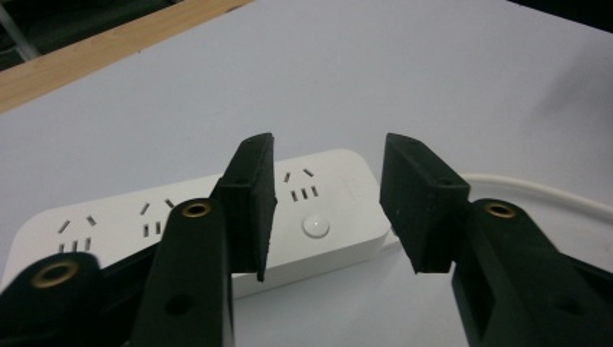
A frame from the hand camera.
How far is it from the strip at (285, 229) over to the round button at (315, 226)? [centimetres]
1.7 cm.
Tell me how far into the scene the spot at pixel (554, 123) sits, measured from the camera.
A) 53.0 cm
B) 101.4 cm
C) 14.5 cm
D) 27.7 cm
D)
What's the depth of the spot at pixel (362, 252) in this frame?
A) 18.4 cm
B) 12.9 cm
A)
Report the depth value at the spot at pixel (49, 31).
A) 160.2 cm
B) 73.7 cm
A)
